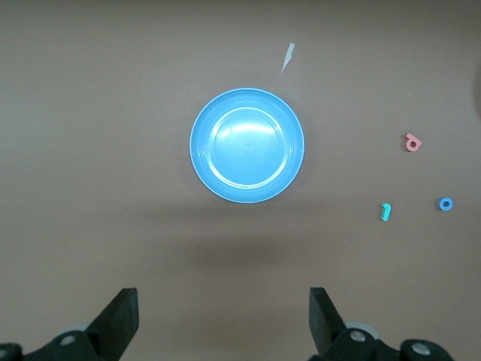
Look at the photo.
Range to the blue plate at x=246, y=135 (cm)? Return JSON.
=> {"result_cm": 51.8}
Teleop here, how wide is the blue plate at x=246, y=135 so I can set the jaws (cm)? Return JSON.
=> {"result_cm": 19.7}
